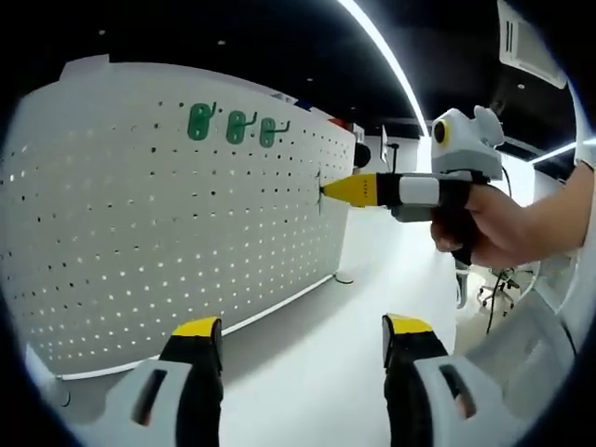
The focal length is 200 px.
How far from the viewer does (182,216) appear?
0.20m

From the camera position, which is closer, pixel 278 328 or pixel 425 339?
pixel 425 339

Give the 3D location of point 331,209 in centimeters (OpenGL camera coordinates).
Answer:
(6.7, 4.1, -42.8)

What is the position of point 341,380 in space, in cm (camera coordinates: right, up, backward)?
(5.8, -21.7, -21.4)

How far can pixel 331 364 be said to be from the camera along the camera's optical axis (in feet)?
0.80

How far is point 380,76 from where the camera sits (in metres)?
2.41

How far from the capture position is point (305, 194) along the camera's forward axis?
352 millimetres

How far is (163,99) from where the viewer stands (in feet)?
0.45

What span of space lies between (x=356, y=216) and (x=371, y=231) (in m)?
0.36

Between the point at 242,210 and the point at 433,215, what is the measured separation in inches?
8.95

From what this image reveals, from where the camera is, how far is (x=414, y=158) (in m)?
4.60

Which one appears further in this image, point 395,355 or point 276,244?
point 276,244

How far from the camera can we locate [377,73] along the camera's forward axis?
231.2 cm

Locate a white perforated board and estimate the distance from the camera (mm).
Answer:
[178,214], 192 mm

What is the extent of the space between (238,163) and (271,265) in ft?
0.58

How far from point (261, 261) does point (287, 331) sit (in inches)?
5.28

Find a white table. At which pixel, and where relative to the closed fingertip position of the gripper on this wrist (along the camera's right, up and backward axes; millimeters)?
(372, 307), offset (163, -126, -265)

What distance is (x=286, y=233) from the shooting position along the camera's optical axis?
33.9 centimetres

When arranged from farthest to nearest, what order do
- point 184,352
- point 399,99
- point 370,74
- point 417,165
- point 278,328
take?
point 417,165, point 399,99, point 370,74, point 278,328, point 184,352
